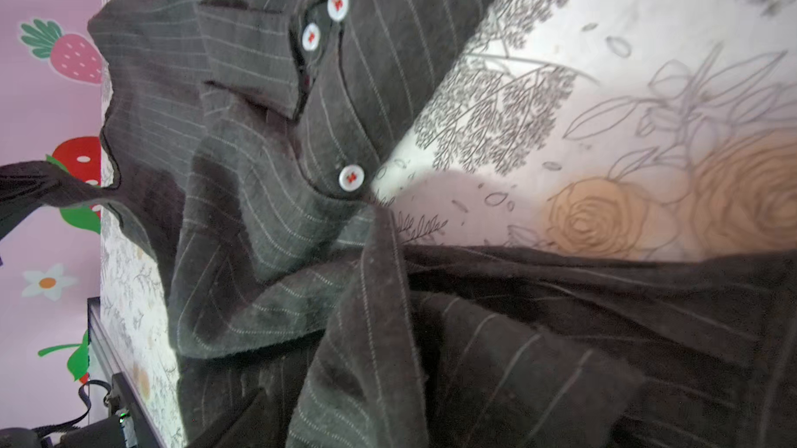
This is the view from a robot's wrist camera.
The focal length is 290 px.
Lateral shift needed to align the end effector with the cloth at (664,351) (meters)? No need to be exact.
Right 0.08 m
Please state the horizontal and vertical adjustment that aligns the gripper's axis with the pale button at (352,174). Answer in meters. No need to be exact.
Left 0.03 m, up 0.05 m
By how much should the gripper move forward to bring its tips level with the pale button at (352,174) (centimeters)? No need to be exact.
Around 7 cm
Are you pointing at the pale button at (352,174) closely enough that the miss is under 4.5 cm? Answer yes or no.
No
